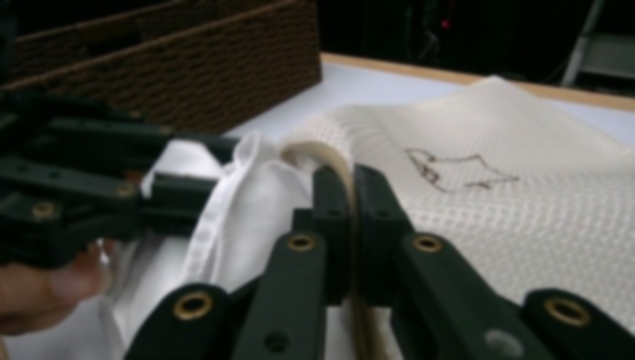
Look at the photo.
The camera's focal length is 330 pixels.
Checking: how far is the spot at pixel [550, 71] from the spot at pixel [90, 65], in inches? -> 66.8 in
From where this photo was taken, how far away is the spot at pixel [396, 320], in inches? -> 3.0 in
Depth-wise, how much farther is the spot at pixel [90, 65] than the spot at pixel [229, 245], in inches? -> 7.0 in
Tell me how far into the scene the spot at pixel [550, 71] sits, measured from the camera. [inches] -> 55.4 in
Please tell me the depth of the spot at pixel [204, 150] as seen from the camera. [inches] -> 5.7 in
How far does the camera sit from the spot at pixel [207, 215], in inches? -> 4.1 in
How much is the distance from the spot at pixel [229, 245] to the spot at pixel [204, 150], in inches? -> 2.4 in
